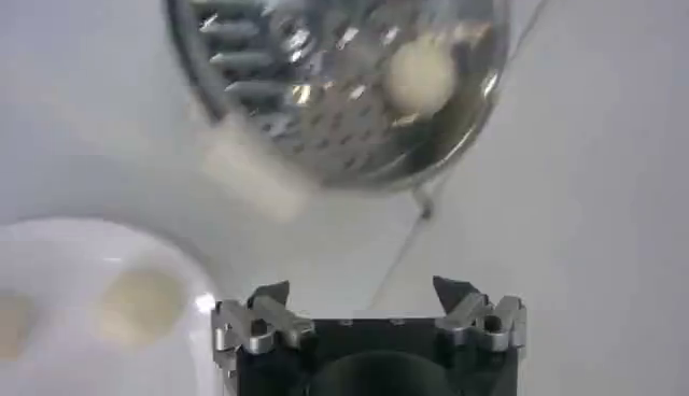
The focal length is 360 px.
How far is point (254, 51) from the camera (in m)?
0.296
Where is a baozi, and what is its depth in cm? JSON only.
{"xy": [421, 73], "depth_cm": 35.7}
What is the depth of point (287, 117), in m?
0.318
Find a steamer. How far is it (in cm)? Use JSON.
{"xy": [215, 74], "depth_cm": 27.4}
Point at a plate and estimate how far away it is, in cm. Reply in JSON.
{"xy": [53, 258], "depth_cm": 34.9}
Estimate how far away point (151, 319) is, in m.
0.397
